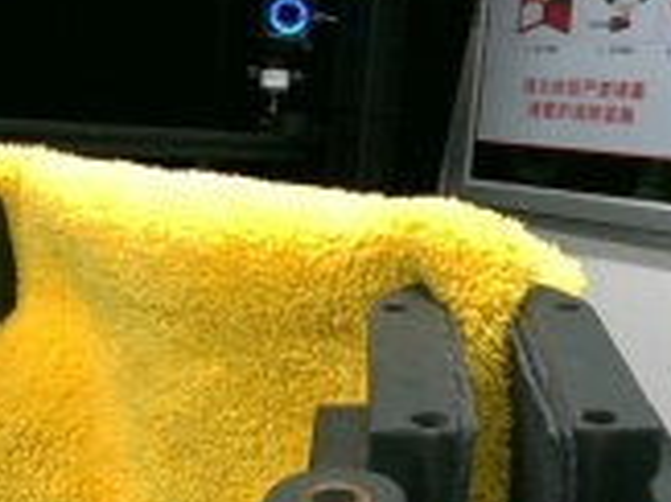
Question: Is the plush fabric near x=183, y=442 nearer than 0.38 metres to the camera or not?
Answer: yep

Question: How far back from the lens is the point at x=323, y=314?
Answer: 0.13 metres

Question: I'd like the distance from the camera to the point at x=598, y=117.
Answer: 1.38 metres

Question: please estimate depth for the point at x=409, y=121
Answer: 1.43 metres

